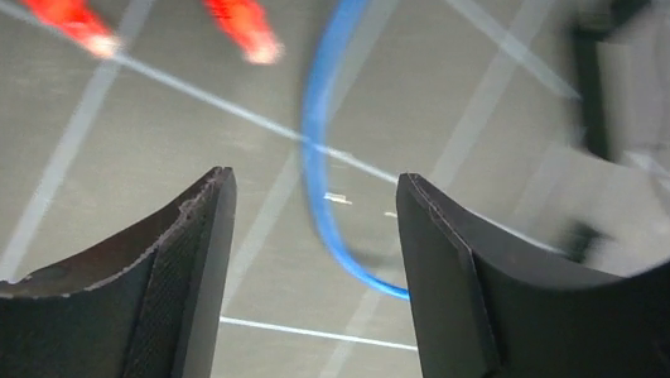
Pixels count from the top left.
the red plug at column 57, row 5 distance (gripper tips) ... 0.11 metres
